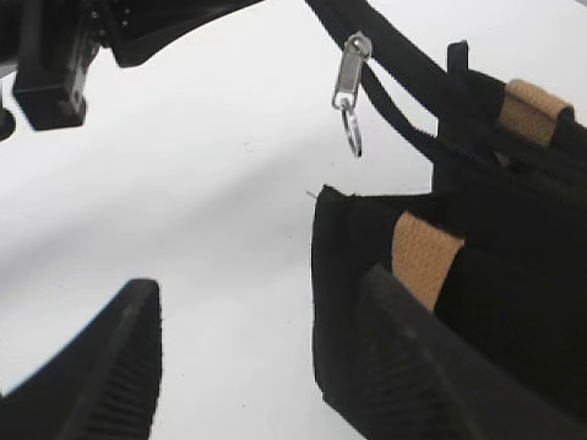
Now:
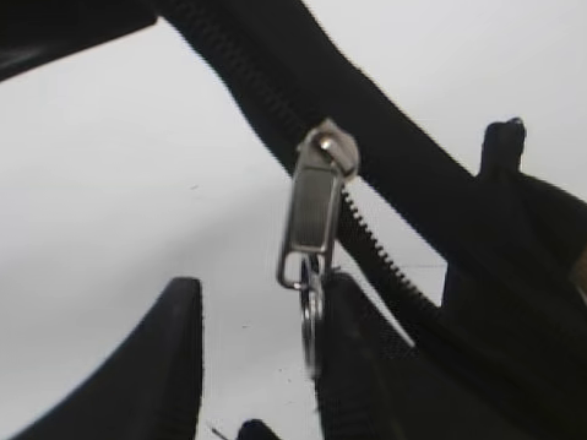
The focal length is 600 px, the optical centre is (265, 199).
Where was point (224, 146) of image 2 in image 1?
[268, 113]
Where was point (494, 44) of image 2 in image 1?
[470, 29]
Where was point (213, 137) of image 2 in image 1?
[259, 107]
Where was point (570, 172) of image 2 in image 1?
hidden
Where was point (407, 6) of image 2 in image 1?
[403, 5]
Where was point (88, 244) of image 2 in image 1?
[171, 187]
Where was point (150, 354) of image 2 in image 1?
on the gripper
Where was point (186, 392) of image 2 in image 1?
on the gripper
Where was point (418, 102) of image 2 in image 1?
hidden
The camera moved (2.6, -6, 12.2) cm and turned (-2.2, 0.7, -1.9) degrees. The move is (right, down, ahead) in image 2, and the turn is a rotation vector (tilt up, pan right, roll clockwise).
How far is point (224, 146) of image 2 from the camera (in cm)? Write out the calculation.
Match in image 1: (268, 113)
Lens distortion: small
Corrected for the turn = (268, 113) rotated by (2.2, -0.7, 1.9) degrees = (264, 89)
Disparity in y = 89 - 146 = -57 px
Pixels from centre = 89 - 199 = -110 px
Depth = (focal length * move down - pixels from centre * move ahead) / disparity = (600 * (-6) - (-110) * 12.2) / (-57) = (-3600 - (-1342)) / (-57) = -2258 / (-57) = 39.6 cm
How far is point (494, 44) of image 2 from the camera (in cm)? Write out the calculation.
Match in image 1: (470, 29)
Lens distortion: small
Corrected for the turn = (470, 29) rotated by (2.2, -0.7, 1.9) degrees = (470, 11)
Disparity in y = 11 - 44 = -33 px
Pixels from centre = 11 - 199 = -188 px
Depth = (focal length * move down - pixels from centre * move ahead) / disparity = (600 * (-6) - (-188) * 12.2) / (-33) = (-3600 - (-2293.6)) / (-33) = -1306.4 / (-33) = 39.6 cm
